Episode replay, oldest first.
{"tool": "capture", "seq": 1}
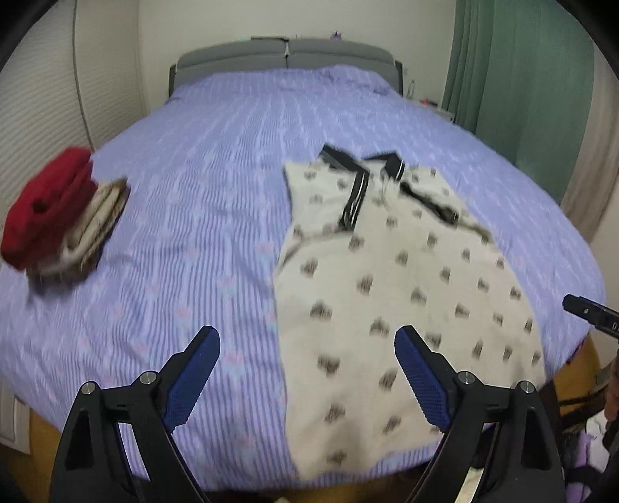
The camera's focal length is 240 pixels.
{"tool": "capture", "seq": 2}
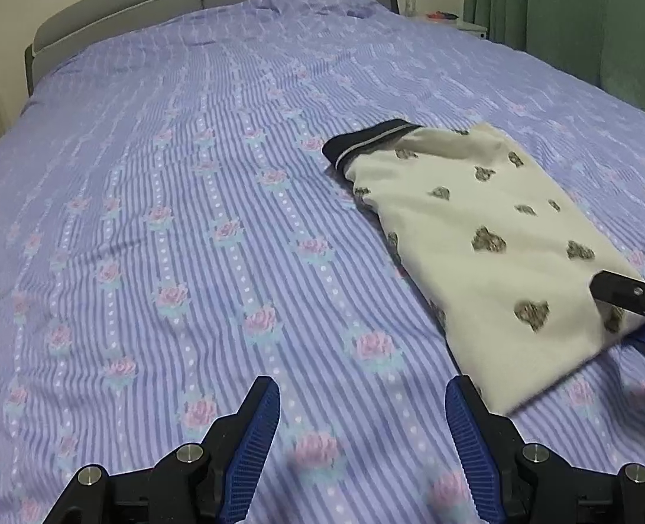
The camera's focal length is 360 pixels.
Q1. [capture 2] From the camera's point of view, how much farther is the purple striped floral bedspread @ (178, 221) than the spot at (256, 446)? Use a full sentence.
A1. With the spot at (256, 446) set to zero depth, the purple striped floral bedspread @ (178, 221) sits at 18.7 cm.

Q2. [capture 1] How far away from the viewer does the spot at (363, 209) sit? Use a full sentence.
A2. The spot at (363, 209) has a depth from the camera of 33.6 cm.

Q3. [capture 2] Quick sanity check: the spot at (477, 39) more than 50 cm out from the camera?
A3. yes

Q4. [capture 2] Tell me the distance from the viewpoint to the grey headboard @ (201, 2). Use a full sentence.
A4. The depth at the grey headboard @ (201, 2) is 127.6 cm.

